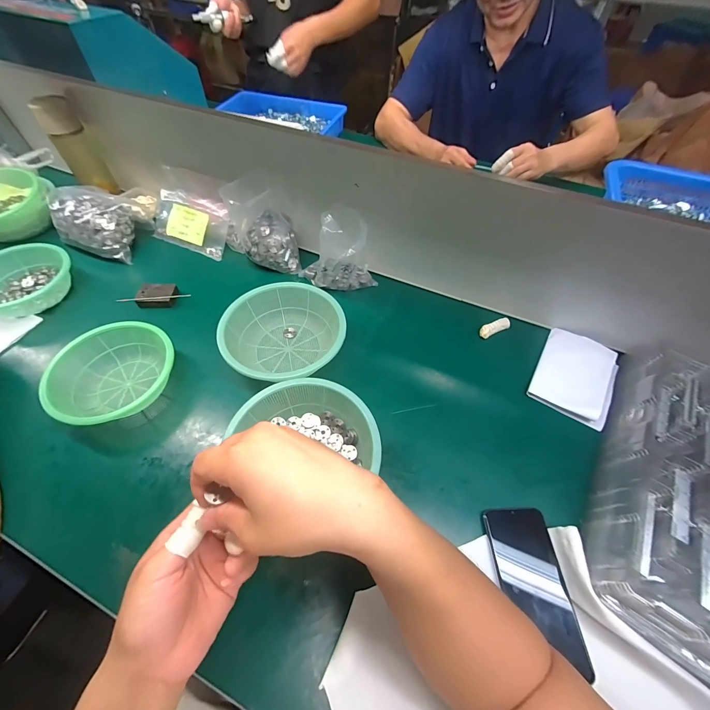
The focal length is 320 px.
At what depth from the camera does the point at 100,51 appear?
67.6cm

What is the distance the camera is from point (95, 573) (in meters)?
0.350

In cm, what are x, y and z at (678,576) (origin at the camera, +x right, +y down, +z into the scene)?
(32.5, 22.2, 31.8)

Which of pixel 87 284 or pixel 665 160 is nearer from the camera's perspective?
pixel 87 284

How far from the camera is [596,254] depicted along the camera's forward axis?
50.2 cm

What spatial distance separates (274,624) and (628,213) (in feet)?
2.186

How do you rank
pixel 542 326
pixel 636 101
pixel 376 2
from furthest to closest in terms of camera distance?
pixel 636 101 → pixel 376 2 → pixel 542 326

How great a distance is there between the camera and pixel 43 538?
1.230 ft

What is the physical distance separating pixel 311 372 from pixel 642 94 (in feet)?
7.595

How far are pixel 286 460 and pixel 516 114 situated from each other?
1131mm

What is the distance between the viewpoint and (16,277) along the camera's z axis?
59.1cm

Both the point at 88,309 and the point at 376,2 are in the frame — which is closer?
the point at 88,309

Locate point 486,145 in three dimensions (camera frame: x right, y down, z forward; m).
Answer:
(0.399, -0.638, 0.962)

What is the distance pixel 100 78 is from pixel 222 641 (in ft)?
3.472

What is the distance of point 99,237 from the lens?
0.618 meters

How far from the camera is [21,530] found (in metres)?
0.382

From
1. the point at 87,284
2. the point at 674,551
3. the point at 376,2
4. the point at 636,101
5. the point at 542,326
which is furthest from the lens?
the point at 636,101

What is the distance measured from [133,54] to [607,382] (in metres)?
1.180

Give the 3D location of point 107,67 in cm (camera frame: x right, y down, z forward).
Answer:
(-54.8, -63.6, 69.9)

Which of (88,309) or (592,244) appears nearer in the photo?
(592,244)

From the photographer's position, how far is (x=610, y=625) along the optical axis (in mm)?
308

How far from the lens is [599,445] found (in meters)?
0.449

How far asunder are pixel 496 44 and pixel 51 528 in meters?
1.327
